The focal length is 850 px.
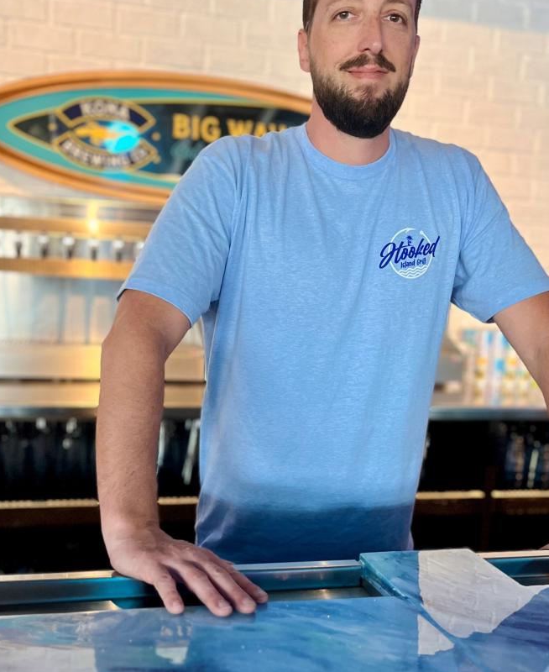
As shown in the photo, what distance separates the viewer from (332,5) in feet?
4.94

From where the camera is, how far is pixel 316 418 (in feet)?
4.77

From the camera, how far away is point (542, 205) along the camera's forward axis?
12.3ft

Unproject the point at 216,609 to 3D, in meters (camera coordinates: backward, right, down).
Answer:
(-0.94, -0.06, 0.30)

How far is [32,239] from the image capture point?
9.50 ft

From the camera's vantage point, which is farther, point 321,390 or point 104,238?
point 104,238

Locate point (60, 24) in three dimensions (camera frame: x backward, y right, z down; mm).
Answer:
(-3117, -777, -1128)

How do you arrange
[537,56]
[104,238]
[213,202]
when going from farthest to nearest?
[537,56]
[104,238]
[213,202]

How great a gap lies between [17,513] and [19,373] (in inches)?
19.3

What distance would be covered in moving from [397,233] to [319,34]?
380 mm

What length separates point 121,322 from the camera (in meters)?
1.33

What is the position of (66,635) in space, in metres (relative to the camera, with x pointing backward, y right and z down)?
(-0.87, -0.22, 0.31)

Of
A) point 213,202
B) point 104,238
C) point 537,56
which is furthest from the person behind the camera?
point 537,56

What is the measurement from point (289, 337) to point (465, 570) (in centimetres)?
50

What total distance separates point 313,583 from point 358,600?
10 centimetres

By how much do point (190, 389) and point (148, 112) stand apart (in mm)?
1081

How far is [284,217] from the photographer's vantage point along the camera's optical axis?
1447 millimetres

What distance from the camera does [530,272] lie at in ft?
5.35

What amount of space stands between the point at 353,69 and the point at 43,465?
5.61 feet

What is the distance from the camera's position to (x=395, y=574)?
1.08 m

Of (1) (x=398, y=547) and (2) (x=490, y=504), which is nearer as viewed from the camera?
(1) (x=398, y=547)

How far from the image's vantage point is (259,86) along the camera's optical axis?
334 centimetres

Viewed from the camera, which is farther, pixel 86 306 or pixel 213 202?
pixel 86 306
